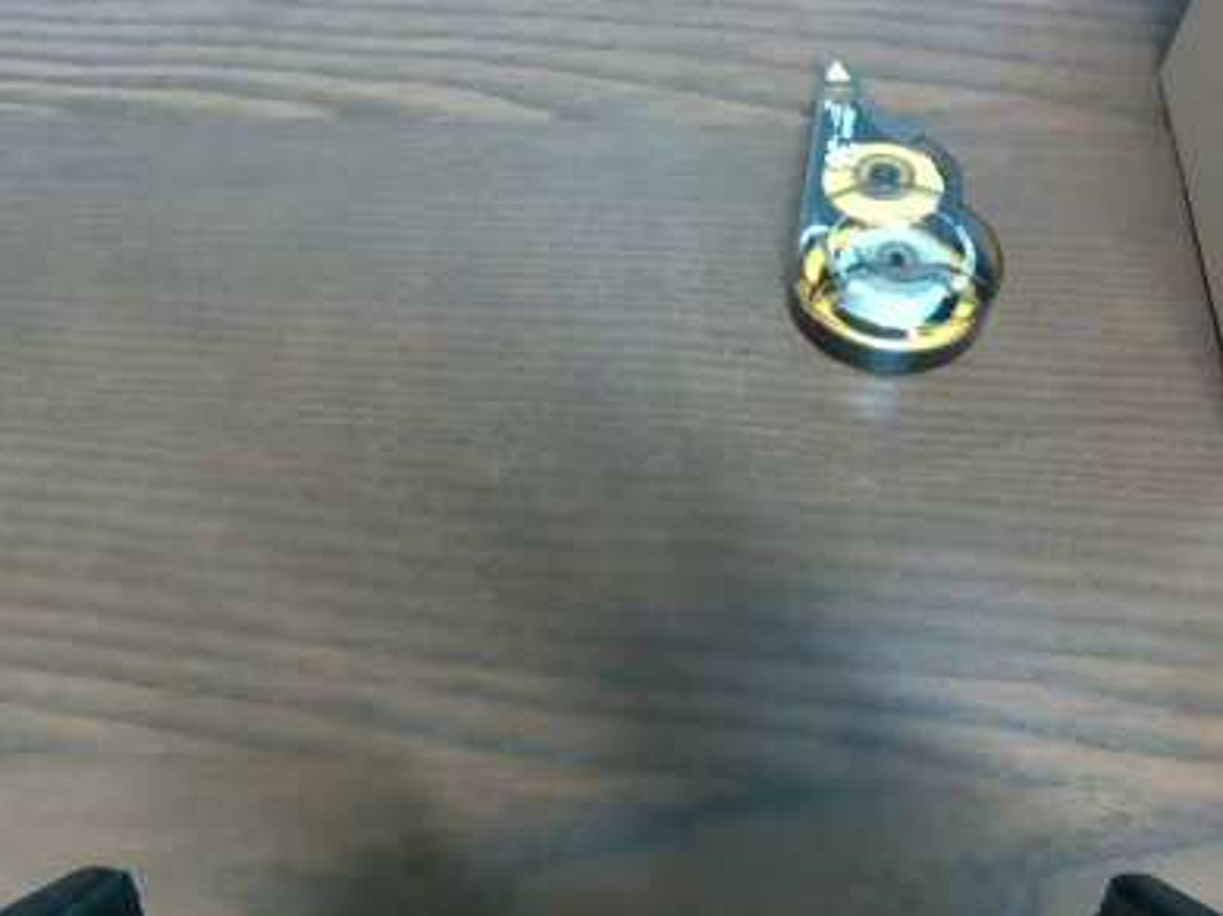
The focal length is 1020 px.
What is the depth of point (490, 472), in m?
0.219
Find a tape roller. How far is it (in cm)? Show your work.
Location: (895, 271)
Opposite edges: (800, 207), (995, 239)
Apparent size = sqrt((995 - 800)^2 + (239 - 207)^2) = 198 px
True size ≈ 4.6 cm
Depth = focal length * true size / apparent size = 1020 * 4.6 / 198 = 23.7 cm
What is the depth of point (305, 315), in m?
0.242
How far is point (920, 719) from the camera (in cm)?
19.0
